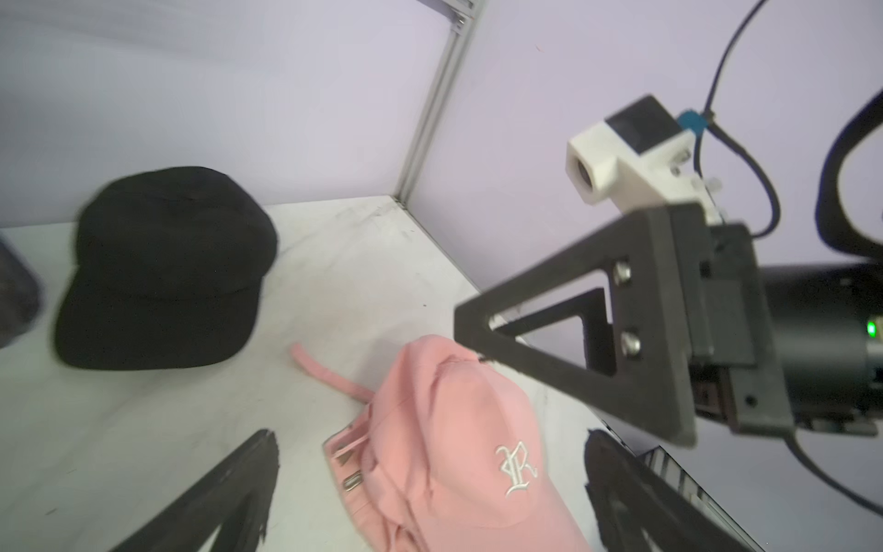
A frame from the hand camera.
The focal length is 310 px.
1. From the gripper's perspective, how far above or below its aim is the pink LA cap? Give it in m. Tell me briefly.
Roughly 0.188 metres down.
